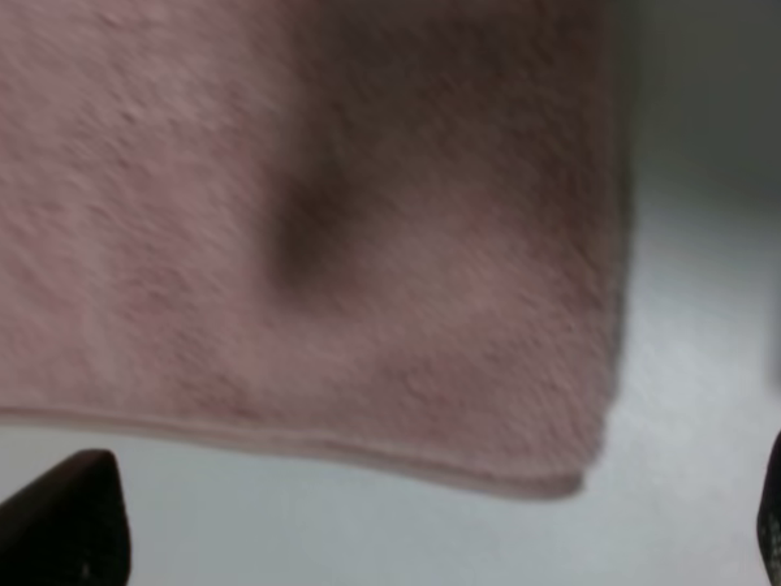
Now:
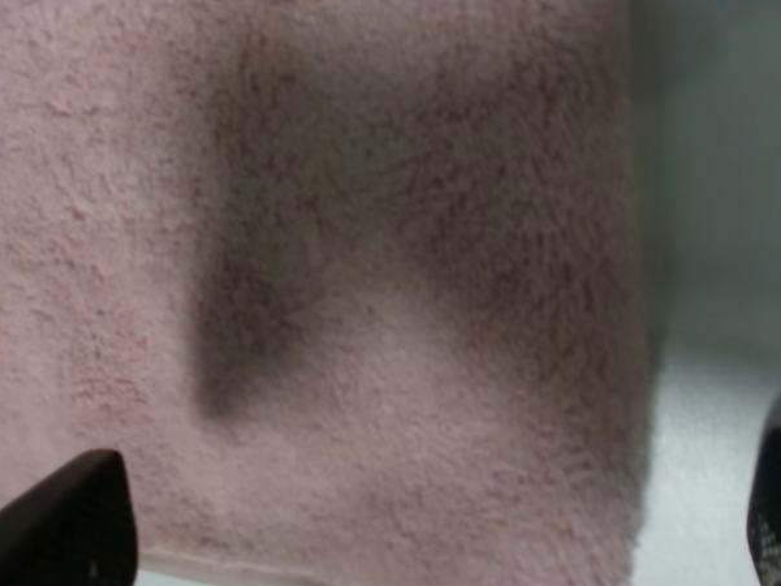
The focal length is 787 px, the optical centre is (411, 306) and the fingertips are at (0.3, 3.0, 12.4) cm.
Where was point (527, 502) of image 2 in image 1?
[518, 363]
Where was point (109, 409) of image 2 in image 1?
[158, 296]
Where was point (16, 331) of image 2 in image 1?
[71, 226]
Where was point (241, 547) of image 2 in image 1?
[272, 417]
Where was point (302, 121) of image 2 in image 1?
[332, 34]
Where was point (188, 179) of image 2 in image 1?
[229, 86]
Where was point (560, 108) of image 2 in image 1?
[553, 19]
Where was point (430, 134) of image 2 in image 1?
[441, 45]
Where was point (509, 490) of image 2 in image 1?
[503, 354]
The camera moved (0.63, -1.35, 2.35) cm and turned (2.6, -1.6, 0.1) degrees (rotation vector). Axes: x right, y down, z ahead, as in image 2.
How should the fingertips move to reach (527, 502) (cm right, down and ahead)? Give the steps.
Match in image 1: (518, 363)
Lens distortion: small
With the camera's turn undone = (518, 363) rotated by (-2.6, 1.6, -0.1) degrees = (541, 399)
Shift in y = 399 − 502 = -103 px
Pixels from centre = 399 − 306 = 93 px
Depth = (focal length × move down − pixels from centre × move ahead) / shift = (787 × (-1.35) − 93 × 2.35) / (-103) = (-1062.45 − 218.55) / (-103) = -1281 / (-103) = 12.4 cm
Right of the camera = (x − centre x) × depth / focal length = (527 − 411) × 12.4 / 787 = 1.8 cm
Down from the camera = (y − centre y) × depth / focal length = (502 − 306) × 12.4 / 787 = 3.1 cm
From the fingertips = (right, down, depth) − fingertips = (1.8, 3.1, 12.4) − (0.3, 3.0, 12.4) = (1.5, 0.1, 0.0) cm
Between the fingers? yes
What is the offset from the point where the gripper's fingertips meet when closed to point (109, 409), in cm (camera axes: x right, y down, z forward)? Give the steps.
Match in image 1: (158, 296)
Lens distortion: small
With the camera's turn undone = (158, 296) rotated by (-2.6, 1.6, -0.1) degrees = (182, 332)
Shift in y = 332 − 409 = -77 px
Pixels from centre = 332 − 306 = 26 px
Depth = (focal length × move down − pixels from centre × move ahead) / shift = (787 × (-1.35) − 26 × 2.35) / (-77) = (-1062.45 − 61.1) / (-77) = -1123.55 / (-77) = 14.6 cm
Right of the camera = (x − centre x) × depth / focal length = (109 − 411) × 14.6 / 787 = -5.6 cm
Down from the camera = (y − centre y) × depth / focal length = (409 − 306) × 14.6 / 787 = 1.9 cm
From the fingertips = (right, down, depth) − fingertips = (-5.6, 1.9, 14.6) − (0.3, 3.0, 12.4) = (-5.9, -1.1, 2.2) cm
Between the fingers? no
